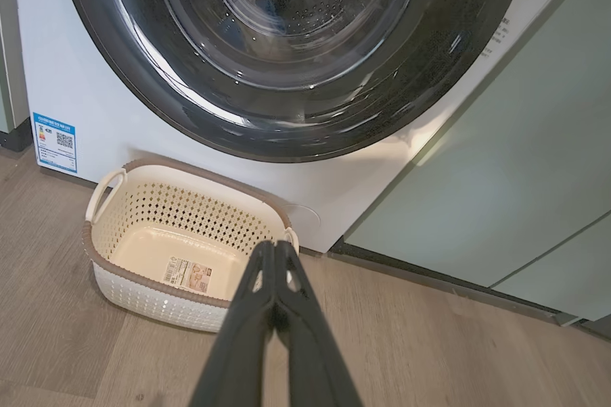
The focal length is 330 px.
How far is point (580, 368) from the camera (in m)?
0.86
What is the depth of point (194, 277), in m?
0.59
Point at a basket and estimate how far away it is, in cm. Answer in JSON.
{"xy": [179, 223], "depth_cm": 63.7}
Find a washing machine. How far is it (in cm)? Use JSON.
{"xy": [279, 74], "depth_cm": 44.9}
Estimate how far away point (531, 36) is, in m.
0.38
